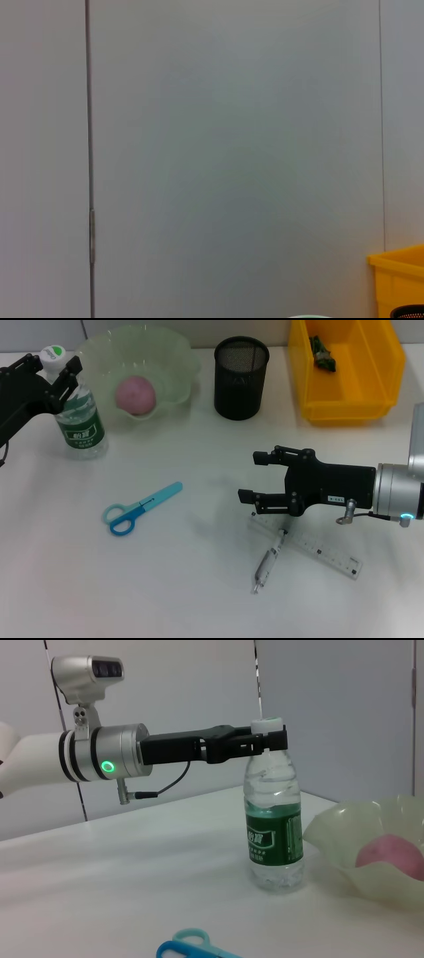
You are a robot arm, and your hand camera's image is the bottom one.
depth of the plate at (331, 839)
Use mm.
458 mm
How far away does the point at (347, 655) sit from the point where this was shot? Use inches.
23.5 in
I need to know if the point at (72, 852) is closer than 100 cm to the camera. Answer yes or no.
yes
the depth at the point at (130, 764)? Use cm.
40.2 cm
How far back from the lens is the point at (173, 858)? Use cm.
53.4 cm
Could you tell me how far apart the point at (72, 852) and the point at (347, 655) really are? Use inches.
19.6 in
